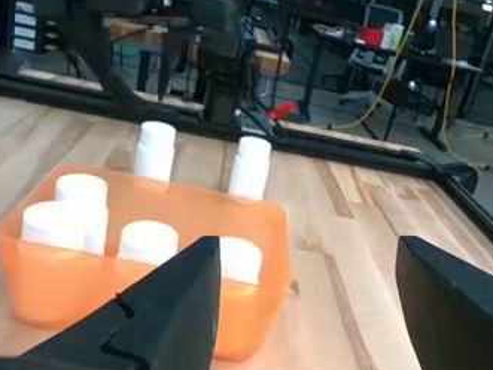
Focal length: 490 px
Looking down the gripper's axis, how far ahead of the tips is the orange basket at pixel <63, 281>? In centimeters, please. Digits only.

15.8

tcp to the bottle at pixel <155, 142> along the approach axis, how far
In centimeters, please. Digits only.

40.4

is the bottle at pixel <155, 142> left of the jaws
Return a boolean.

true

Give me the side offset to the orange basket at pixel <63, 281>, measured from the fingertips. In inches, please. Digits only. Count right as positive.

-5.4

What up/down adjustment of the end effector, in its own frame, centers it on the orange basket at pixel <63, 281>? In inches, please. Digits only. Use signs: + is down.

4.1

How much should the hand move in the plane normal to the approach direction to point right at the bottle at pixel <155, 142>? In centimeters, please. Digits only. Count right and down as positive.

-13.7, 8.8

